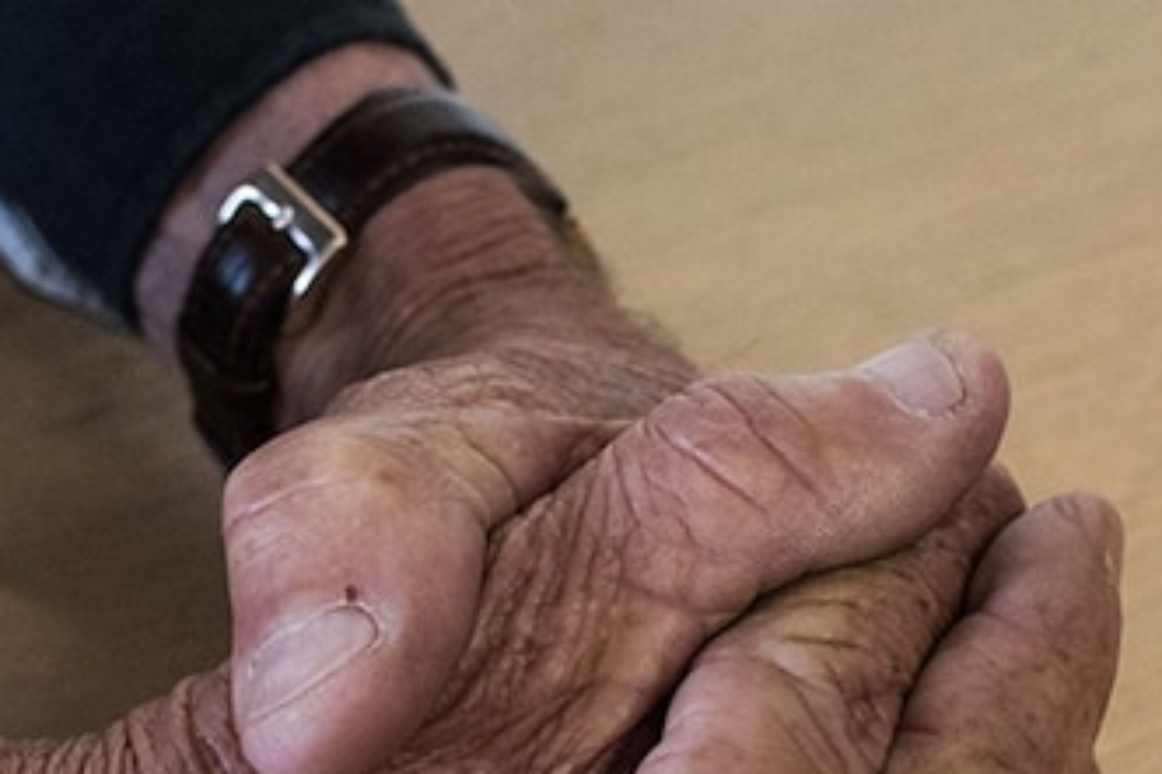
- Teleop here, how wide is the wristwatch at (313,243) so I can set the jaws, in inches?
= 0.7
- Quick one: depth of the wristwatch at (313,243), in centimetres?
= 61.6
